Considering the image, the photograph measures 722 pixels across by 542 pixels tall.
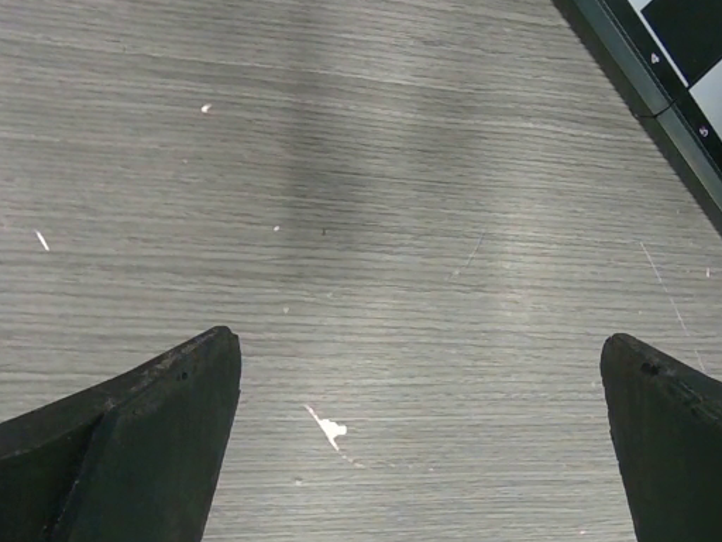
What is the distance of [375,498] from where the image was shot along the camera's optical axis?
0.254m

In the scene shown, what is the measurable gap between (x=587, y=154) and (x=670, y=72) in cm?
3.9

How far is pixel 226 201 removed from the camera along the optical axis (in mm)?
214

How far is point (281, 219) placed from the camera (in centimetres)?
21.7

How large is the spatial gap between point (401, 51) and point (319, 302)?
0.093 m

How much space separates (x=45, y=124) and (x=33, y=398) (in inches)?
3.78

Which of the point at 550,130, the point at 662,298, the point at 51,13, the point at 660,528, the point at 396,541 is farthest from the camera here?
the point at 396,541

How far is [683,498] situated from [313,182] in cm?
15.4

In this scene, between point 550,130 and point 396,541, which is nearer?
point 550,130

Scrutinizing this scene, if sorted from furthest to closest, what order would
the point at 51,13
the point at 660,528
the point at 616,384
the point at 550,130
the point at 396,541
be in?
1. the point at 396,541
2. the point at 550,130
3. the point at 51,13
4. the point at 616,384
5. the point at 660,528

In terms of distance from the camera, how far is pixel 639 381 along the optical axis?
0.116 meters

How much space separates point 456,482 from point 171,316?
13.4 cm

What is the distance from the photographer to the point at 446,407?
0.245 m

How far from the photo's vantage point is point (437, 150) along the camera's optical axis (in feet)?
0.704

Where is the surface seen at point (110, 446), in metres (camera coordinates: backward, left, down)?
(-0.094, 0.036, 0.026)

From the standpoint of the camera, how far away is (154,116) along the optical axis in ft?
0.670

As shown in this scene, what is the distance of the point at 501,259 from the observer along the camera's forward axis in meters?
0.228

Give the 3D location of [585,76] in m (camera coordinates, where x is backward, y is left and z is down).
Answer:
(-0.211, -0.081, -0.070)

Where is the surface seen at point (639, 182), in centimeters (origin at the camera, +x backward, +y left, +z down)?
(-22.4, -10.8, -3.4)

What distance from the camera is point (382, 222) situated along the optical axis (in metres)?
0.221

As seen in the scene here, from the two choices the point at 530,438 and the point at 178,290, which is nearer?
the point at 178,290

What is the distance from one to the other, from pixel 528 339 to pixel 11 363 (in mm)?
188
